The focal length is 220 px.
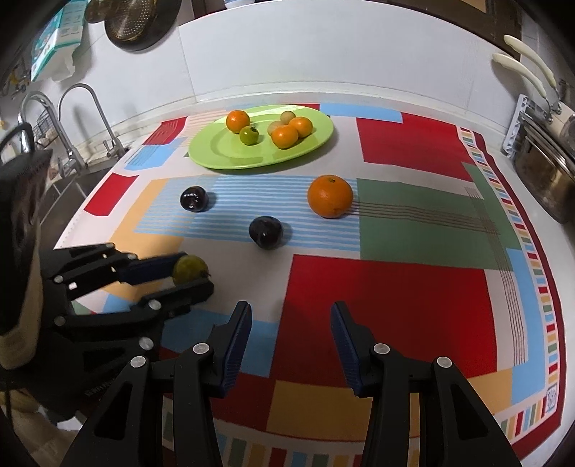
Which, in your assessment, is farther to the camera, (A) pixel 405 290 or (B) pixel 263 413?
(A) pixel 405 290

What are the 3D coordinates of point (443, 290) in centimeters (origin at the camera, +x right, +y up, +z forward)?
(12.7, -3.6, 15.0)

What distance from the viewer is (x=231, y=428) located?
0.106 m

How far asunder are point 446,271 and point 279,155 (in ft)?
0.715

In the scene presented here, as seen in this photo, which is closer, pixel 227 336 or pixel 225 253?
pixel 227 336

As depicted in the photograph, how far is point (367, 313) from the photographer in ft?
0.486

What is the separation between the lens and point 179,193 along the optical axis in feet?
0.820

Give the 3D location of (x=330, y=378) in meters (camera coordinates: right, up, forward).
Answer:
(0.026, -0.086, 0.124)

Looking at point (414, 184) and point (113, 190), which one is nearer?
point (414, 184)

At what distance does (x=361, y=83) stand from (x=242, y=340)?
443 mm

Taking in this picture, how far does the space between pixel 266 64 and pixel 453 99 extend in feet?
1.240

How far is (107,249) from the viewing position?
12.3 cm

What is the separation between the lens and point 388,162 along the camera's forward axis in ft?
0.829

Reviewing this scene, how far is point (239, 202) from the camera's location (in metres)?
0.226

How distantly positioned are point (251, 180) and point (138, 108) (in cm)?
47.4

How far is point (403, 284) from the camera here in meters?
0.158

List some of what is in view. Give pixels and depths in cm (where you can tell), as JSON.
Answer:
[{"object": "sink", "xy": [72, 179]}, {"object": "colander", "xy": [140, 18]}, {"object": "lime-green plate", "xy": [223, 154], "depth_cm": 28.2}, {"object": "light blue carton", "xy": [54, 39]}, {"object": "large orange", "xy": [330, 195], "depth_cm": 18.1}]

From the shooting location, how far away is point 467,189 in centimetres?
22.0
